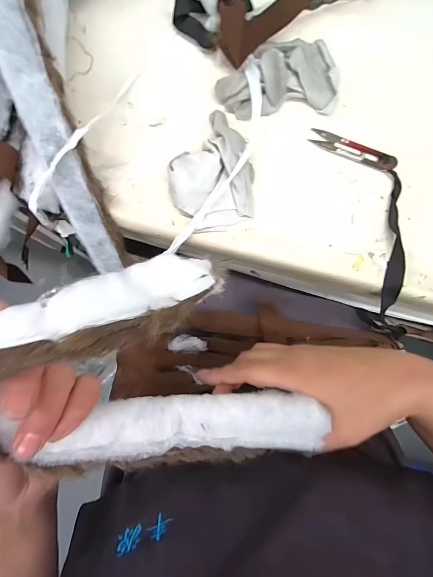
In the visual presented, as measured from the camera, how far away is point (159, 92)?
0.331m

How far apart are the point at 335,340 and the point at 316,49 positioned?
353 millimetres

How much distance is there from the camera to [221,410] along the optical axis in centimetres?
20.4

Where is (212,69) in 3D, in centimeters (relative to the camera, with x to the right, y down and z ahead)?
(-0.5, -24.5, 33.9)

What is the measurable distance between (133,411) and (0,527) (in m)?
0.115

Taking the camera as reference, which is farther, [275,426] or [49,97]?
[49,97]

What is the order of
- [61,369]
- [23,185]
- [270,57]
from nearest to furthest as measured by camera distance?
[61,369] → [23,185] → [270,57]

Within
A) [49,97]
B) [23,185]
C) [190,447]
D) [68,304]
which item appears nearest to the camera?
[68,304]

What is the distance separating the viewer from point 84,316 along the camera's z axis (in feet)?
0.456

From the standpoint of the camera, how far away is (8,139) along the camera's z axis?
0.907 feet

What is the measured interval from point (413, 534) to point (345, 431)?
0.062 meters

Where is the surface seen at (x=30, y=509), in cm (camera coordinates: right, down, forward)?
(-12.6, 15.0, 20.6)

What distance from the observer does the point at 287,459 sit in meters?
0.235

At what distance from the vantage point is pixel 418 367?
0.215 metres

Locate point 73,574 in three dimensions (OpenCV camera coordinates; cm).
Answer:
(-9.1, 18.2, 19.3)

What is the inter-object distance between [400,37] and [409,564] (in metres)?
0.605

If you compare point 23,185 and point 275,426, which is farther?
point 23,185

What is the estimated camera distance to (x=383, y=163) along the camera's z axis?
1.110 feet

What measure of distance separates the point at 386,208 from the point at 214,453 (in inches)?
12.06

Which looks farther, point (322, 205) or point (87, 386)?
point (322, 205)

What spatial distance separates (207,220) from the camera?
1.009ft

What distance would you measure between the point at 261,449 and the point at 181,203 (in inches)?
8.93

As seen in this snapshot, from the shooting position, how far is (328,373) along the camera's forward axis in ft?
0.719
